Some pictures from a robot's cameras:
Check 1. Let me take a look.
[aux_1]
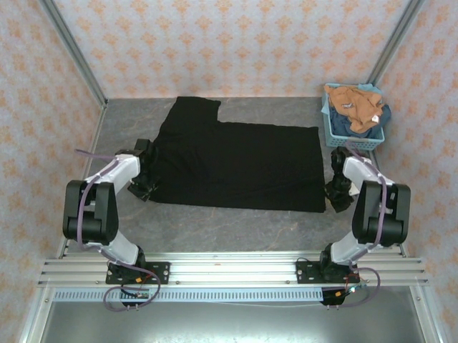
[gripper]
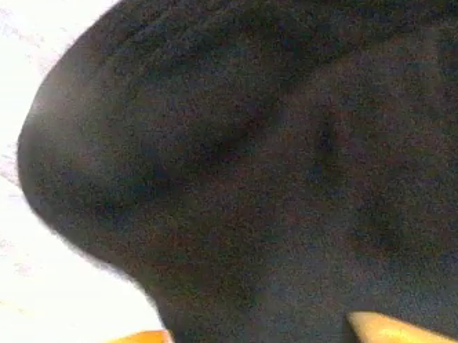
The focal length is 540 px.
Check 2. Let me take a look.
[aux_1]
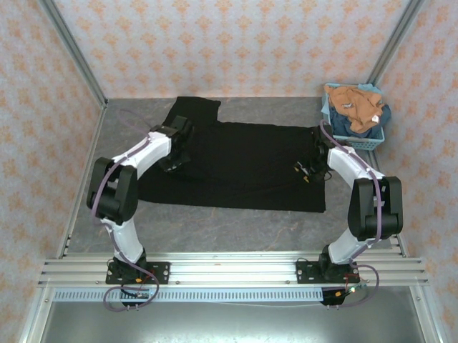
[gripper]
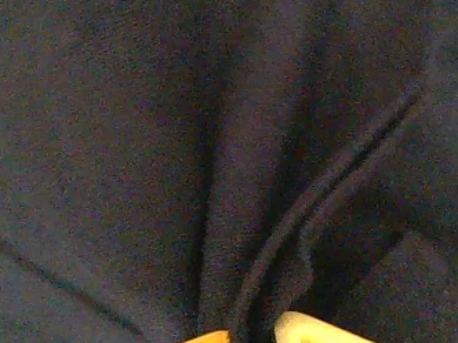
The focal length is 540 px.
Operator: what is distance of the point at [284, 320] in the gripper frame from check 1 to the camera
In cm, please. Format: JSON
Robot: {"answer_cm": 12.1}
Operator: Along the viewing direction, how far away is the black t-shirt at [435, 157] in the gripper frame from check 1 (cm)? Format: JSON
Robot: {"answer_cm": 10.7}
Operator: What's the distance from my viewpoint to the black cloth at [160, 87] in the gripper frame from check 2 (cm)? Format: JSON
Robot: {"answer_cm": 13.6}
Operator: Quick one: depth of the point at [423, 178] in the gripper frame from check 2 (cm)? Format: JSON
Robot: {"answer_cm": 13.4}
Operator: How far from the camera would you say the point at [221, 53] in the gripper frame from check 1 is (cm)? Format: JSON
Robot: {"answer_cm": 10.0}
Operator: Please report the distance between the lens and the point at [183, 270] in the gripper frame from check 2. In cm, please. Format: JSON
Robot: {"answer_cm": 14.0}
